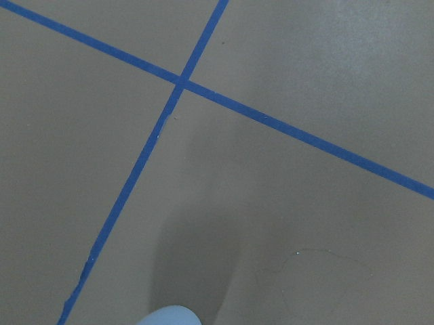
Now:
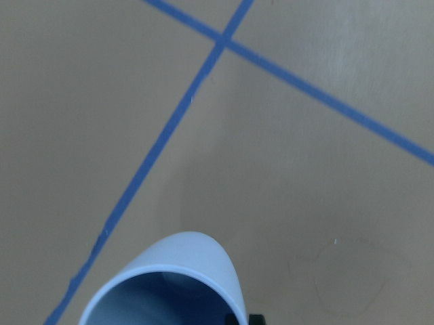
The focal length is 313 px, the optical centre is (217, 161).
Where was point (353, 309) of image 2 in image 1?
[320, 313]
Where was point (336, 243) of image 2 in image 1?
[300, 253]
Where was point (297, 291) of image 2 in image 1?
[267, 300]
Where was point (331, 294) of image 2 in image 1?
[298, 300]
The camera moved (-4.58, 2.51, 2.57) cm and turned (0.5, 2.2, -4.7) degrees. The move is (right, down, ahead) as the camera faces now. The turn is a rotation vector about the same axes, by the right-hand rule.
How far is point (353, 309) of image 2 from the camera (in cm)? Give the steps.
Match in image 1: (320, 313)
Lens distortion: small
Without the rotation = (320, 313) rotated by (-0.5, -2.2, 4.7) degrees = (295, 322)
Shift in x = 295 - 353 = -58 px
Pixels from centre = 295 - 217 = 78 px
Depth = (focal length * move right - pixels from centre * move ahead) / shift = (313 * (-4.58) - 78 * 2.57) / (-58) = (-1433.54 - 200.46) / (-58) = -1634 / (-58) = 28.2 cm
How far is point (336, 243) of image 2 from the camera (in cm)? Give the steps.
Match in image 1: (300, 253)
Lens distortion: small
Without the rotation = (300, 253) rotated by (-0.5, -2.2, 4.7) degrees = (280, 261)
Shift in x = 280 - 336 = -56 px
Pixels from centre = 280 - 217 = 63 px
Depth = (focal length * move right - pixels from centre * move ahead) / shift = (313 * (-4.58) - 63 * 2.57) / (-56) = (-1433.54 - 161.91) / (-56) = -1595.45 / (-56) = 28.5 cm
